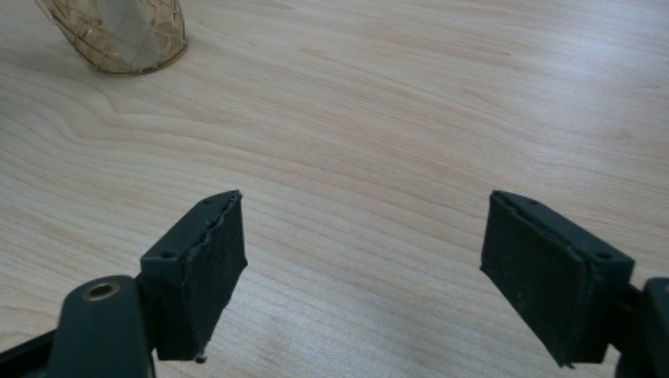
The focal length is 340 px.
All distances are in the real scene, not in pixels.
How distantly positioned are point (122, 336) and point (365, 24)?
0.275m

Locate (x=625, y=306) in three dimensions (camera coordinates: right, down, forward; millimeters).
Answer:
(54, 22, 63)

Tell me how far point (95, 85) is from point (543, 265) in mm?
257

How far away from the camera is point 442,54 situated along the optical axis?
9.78 inches

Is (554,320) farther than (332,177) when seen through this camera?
No

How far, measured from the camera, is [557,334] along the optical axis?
7.1cm

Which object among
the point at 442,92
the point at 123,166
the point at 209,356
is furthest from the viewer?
the point at 442,92

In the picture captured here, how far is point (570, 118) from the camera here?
209 millimetres

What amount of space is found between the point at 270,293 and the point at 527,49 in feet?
0.836

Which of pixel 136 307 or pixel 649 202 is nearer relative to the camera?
pixel 136 307

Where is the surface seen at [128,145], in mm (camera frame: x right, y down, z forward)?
(-112, -24, 186)

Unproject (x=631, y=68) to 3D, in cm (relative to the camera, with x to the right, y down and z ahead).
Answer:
(21.4, -8.6, 24.4)

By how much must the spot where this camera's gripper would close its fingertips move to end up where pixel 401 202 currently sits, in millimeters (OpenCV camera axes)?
(24, 0, 55)

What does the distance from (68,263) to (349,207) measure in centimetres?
12.4

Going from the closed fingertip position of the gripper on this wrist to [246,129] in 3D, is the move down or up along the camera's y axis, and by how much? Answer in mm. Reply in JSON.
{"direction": "up", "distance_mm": 40}

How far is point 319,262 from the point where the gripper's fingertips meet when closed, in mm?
46

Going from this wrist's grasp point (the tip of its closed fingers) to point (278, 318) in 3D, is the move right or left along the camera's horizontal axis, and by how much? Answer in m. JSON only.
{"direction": "left", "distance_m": 0.030}

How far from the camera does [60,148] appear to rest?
0.601ft

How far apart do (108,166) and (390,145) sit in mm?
150

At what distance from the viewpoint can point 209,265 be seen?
0.241 feet

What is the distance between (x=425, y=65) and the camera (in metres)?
0.239

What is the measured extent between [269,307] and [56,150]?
14.9 cm

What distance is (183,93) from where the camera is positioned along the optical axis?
0.214 m

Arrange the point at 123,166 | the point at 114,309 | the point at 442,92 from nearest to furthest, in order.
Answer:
1. the point at 114,309
2. the point at 123,166
3. the point at 442,92

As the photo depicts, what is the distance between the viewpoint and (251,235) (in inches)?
6.09

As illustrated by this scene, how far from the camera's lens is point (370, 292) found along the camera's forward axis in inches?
5.51

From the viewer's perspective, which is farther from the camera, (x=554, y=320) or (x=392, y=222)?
(x=392, y=222)
